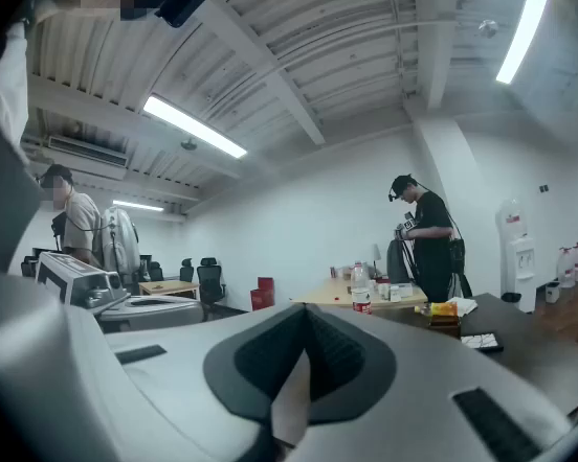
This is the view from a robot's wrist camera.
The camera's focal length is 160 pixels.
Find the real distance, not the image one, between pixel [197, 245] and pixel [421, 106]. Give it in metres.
I'd say 4.704 metres.
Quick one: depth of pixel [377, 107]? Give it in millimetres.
The depth is 1512 millimetres.
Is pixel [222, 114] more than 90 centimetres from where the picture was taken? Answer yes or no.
yes
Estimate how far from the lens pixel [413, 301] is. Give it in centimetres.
Somewhere near 74.2 centimetres.
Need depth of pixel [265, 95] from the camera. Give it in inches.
That's 54.7 inches.
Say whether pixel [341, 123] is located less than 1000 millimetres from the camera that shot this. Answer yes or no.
no
